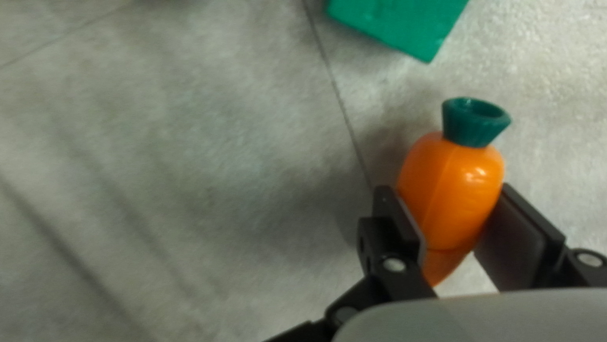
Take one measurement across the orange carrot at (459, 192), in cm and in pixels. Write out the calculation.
Actual span ~ 3.3 cm
Opposite edges: (403, 164), (491, 209)
Span in pixels = sqrt((491 - 403)**2 + (209 - 164)**2) = 99 px
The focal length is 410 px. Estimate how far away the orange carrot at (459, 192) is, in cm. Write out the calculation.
Distance from the camera = focal length * actual span / span in pixels = 410 * 3.3 / 99 = 13.7 cm
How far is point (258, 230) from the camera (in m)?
0.194
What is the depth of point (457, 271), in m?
0.203
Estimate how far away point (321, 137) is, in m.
0.167
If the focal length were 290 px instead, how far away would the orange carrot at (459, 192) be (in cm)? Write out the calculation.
Distance from the camera = focal length * actual span / span in pixels = 290 * 3.3 / 99 = 9.7 cm
